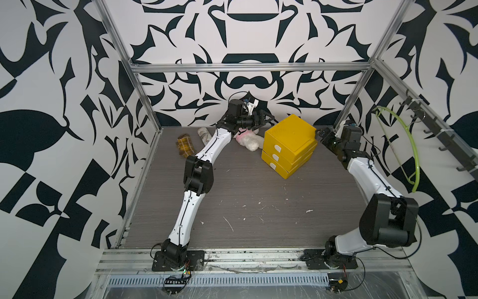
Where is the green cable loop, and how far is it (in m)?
(416, 182), 0.675 m
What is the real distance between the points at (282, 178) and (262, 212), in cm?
21.3
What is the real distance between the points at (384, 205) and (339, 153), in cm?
25.8
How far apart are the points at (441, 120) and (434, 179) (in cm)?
21.0
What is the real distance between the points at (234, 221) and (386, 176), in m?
0.724
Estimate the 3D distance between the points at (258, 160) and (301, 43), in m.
0.616
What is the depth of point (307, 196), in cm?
93.3
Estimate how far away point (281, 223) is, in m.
0.855
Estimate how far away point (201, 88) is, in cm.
105.7
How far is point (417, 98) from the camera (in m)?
0.702
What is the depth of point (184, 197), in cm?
66.7
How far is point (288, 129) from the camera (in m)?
0.917
